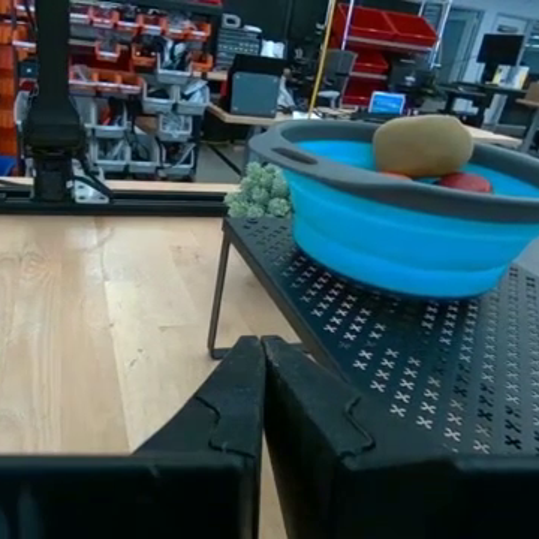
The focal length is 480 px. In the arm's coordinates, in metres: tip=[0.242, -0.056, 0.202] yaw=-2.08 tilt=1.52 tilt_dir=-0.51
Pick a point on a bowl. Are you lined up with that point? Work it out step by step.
Bowl: at (425, 240)
Spot straight below the gripper: below the image
Error right in the image ~ 0.106 m
Error up in the image ~ 0.151 m
Image right, in the arm's axes = (cos(yaw), sin(yaw)) = (cos(-2.08), sin(-2.08)) = (-0.487, -0.873)
Image up, in the arm's axes = (-sin(yaw), cos(yaw)) = (0.873, -0.487)
Move = error right * image right + error up * image up = 0.106 * (-0.487, -0.873) + 0.151 * (0.873, -0.487) = (0.080, -0.166) m
New position = tip + move = (0.242, -0.056) + (0.080, -0.166) = (0.322, -0.222) m
Length of the move = sqrt(0.080**2 + (-0.166)**2) = 0.184 m
Lined up (within 0.02 m)? 0.184 >= 0.02, so no
